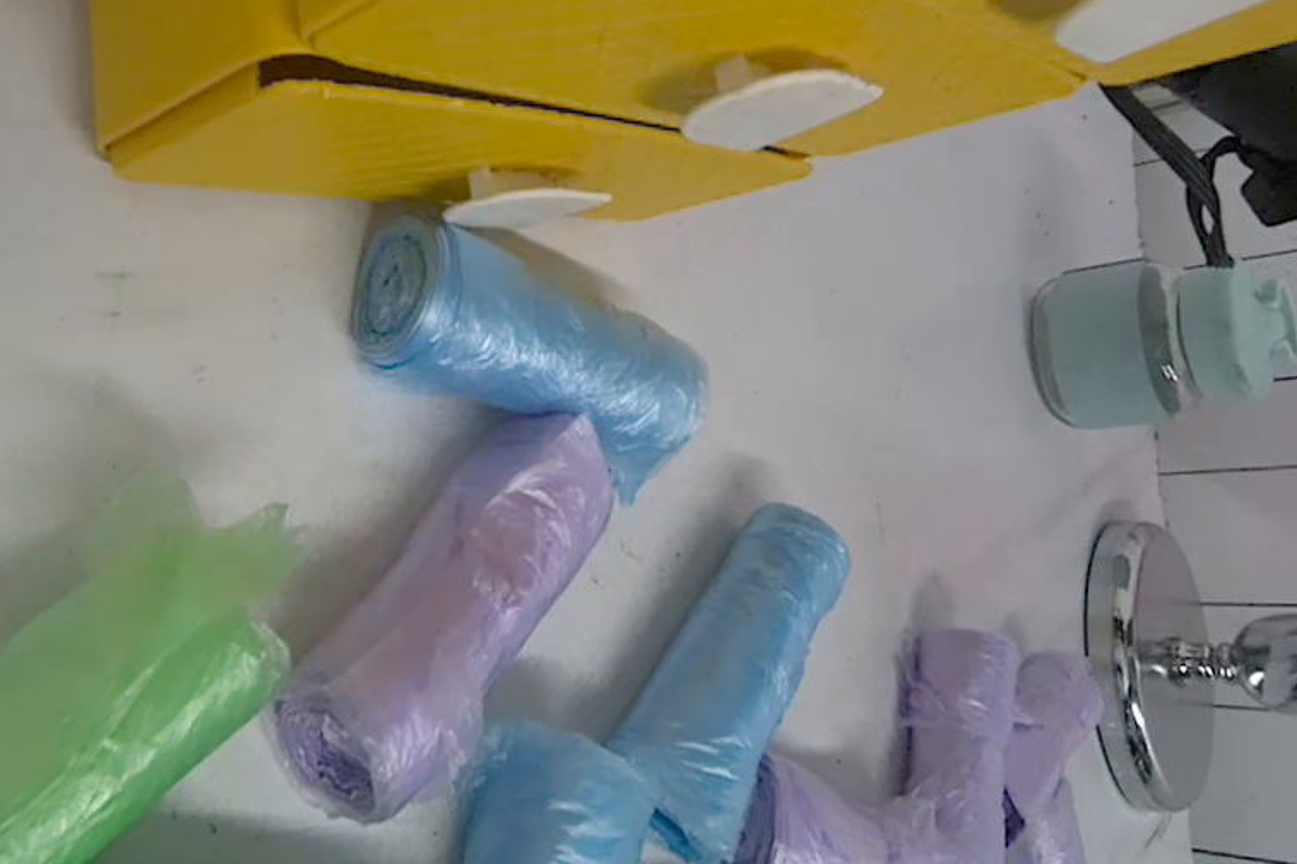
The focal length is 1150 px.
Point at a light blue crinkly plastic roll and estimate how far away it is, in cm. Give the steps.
Pixel: (700, 722)
Opposite edges: (659, 826), (790, 506)
Size in the image = sqrt((790 - 659)^2 + (826 - 506)^2) = 346 px
Actual size ≈ 10.8 cm
Depth = focal length * actual size / size in the image = 1150 * 10.8 / 346 = 35.9 cm
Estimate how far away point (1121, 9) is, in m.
0.18
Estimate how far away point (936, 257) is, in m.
0.56
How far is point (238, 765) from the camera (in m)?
0.25
